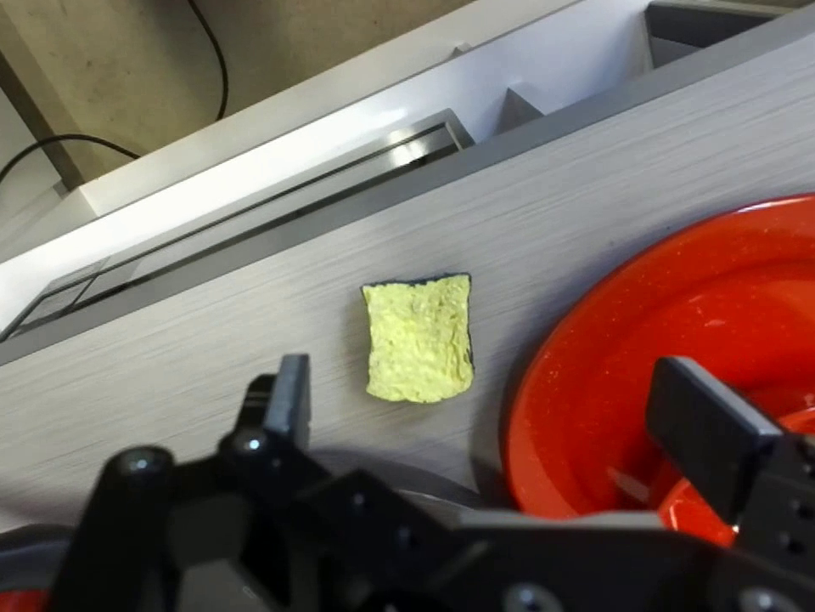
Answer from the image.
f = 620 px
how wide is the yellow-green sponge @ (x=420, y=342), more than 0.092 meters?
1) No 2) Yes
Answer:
1
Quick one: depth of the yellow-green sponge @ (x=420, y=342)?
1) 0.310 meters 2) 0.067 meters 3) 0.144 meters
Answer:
1
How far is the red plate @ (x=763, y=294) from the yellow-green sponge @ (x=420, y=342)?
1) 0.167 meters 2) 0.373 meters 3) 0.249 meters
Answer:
1
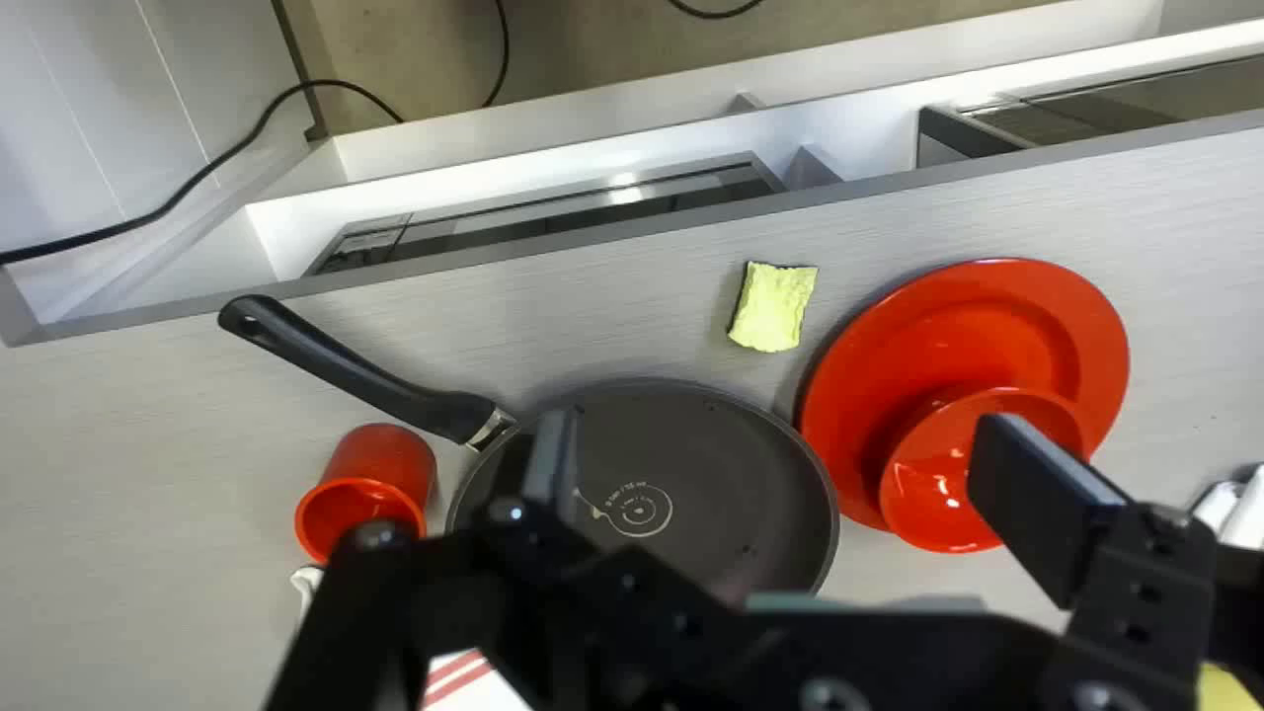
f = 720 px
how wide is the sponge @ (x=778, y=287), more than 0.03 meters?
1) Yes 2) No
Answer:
1
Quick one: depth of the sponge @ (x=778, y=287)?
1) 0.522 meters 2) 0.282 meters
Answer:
1
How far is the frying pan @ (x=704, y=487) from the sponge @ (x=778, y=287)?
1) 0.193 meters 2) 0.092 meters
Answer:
1
